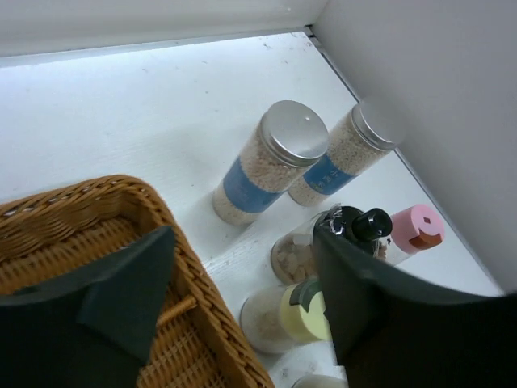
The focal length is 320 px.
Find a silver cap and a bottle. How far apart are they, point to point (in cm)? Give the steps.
Silver cap: pixel (293, 132), depth ≈ 24.8 cm
Bottle: pixel (418, 228), depth ≈ 32.0 cm
Offset across the image ≈ 16.1 cm
Depth offset = 32.0 − 24.8 = 7.2 cm
Total distance = √(offset across the image² + depth offset²) = √(16.1² + 7.2²) = 17.6 cm
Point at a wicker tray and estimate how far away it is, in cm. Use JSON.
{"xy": [56, 230], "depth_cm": 26.4}
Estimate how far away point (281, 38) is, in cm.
55.3
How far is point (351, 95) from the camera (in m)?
0.56
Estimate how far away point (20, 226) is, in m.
0.24
